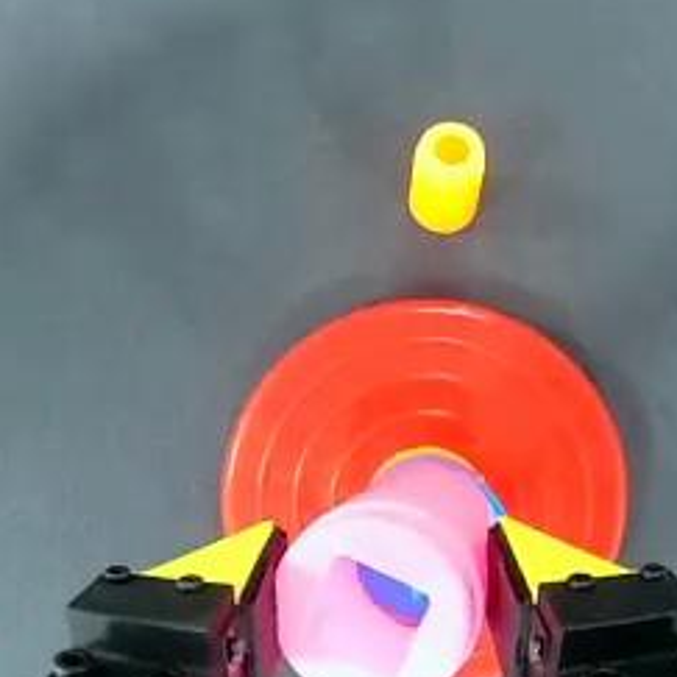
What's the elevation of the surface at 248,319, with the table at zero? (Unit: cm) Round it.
0 centimetres
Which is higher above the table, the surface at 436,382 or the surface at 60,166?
The surface at 436,382
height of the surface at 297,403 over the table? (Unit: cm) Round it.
2 centimetres
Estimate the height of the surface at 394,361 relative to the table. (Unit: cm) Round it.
2 centimetres
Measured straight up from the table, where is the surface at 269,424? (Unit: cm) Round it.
2 centimetres
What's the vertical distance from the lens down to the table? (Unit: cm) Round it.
26 centimetres
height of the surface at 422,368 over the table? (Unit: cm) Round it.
2 centimetres
